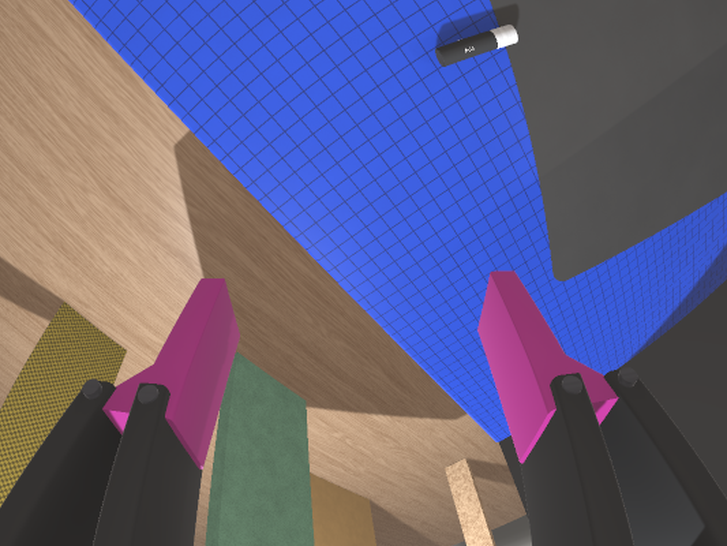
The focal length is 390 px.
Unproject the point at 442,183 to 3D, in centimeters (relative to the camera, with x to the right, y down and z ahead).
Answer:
(4.6, -5.1, 21.9)

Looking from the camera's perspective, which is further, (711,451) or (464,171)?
(711,451)

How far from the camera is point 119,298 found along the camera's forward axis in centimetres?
130.9

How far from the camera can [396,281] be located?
9.99 inches

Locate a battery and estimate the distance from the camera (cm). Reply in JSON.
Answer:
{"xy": [476, 45], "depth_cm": 16.7}

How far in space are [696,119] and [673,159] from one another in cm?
4.0

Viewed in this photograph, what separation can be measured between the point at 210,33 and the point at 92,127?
115.1 centimetres

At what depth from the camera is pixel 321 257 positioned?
9.28 inches

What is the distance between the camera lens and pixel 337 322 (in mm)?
1514

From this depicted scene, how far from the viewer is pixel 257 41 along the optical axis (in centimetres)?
16.2

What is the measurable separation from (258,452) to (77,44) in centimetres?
147.3

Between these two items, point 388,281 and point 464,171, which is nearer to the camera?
point 464,171

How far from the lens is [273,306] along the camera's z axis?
1.428 m

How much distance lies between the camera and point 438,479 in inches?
97.31

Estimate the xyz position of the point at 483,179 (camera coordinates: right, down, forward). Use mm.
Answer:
(71, -55, 221)

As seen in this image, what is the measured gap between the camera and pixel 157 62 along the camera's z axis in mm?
158

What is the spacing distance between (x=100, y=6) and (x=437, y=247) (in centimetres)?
23.9
